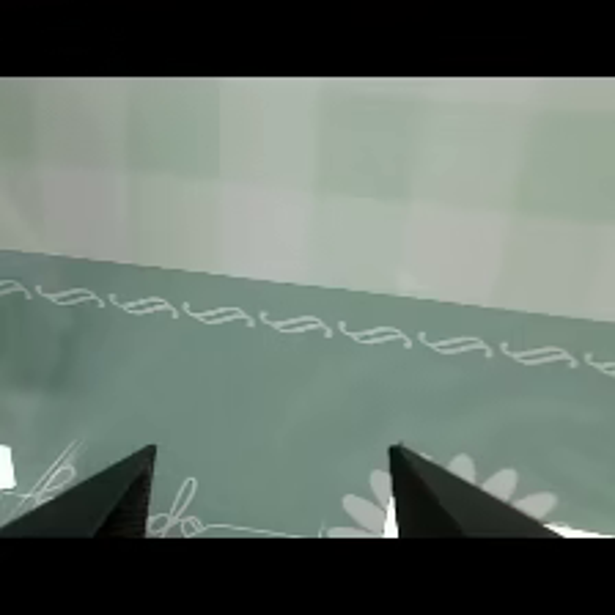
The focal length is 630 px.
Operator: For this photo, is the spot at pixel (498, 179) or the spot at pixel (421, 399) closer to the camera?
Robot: spot at pixel (498, 179)
